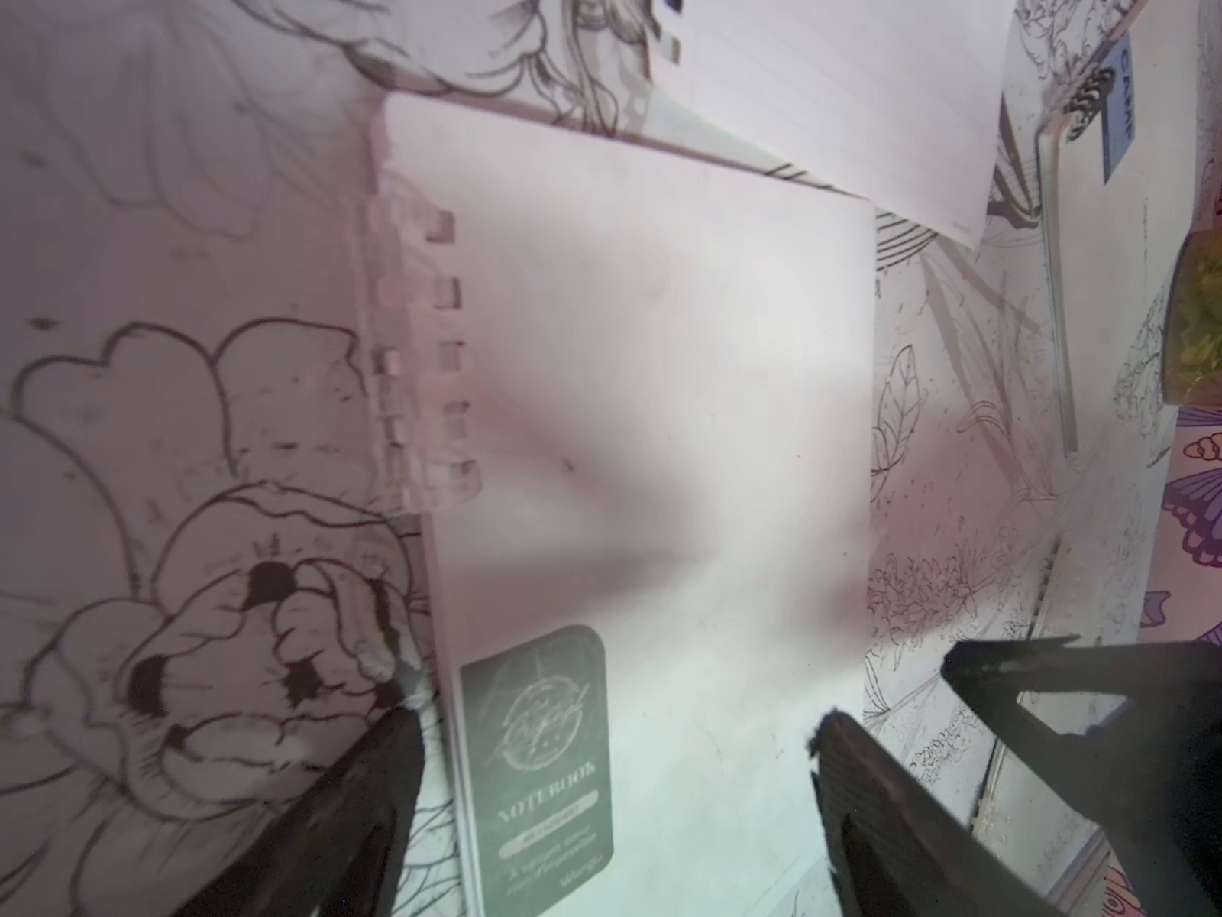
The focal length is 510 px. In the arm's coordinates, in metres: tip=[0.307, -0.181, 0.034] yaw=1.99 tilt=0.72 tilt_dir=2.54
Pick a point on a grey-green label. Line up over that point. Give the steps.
Grey-green label: at (540, 763)
Spot straight below the gripper: (559, 681)
Error right in the picture ~ -0.004 m
Error up in the picture ~ -0.017 m
Picture right, in the arm's axes = (cos(yaw), sin(yaw)) = (cos(1.99), sin(1.99)) = (-0.407, 0.913)
Picture up, in the arm's axes = (-sin(yaw), cos(yaw)) = (-0.913, -0.407)
Move = error right * picture right + error up * picture up = -0.004 * (-0.407, 0.913) + (-0.017) * (-0.913, -0.407) = (0.017, 0.003) m
Target = tip + move = (0.307, -0.181) + (0.017, 0.003) = (0.324, -0.178) m
Length of the move = sqrt(0.017**2 + 0.003**2) = 0.017 m
Already lined up (within 0.02 m)? 0.017 < 0.02, so yes
